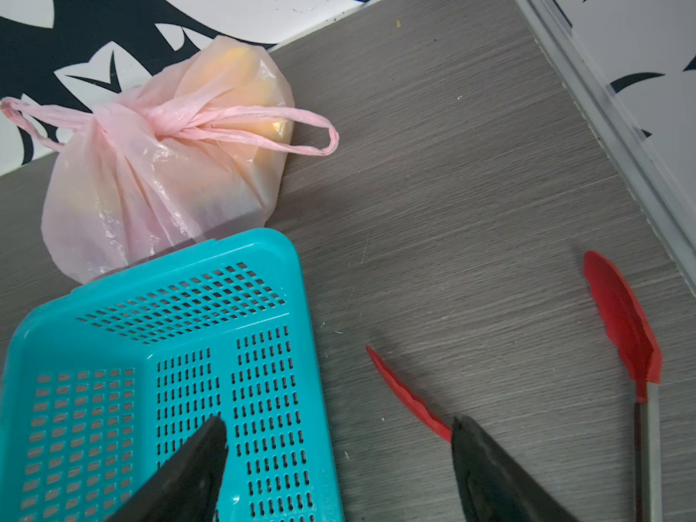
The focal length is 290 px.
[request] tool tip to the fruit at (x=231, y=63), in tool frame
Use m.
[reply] 0.096 m to the left / 0.119 m up / 0.253 m forward
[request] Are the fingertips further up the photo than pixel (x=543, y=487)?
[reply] yes
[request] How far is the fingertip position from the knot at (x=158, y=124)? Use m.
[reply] 0.281 m
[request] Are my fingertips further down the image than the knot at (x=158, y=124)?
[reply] yes
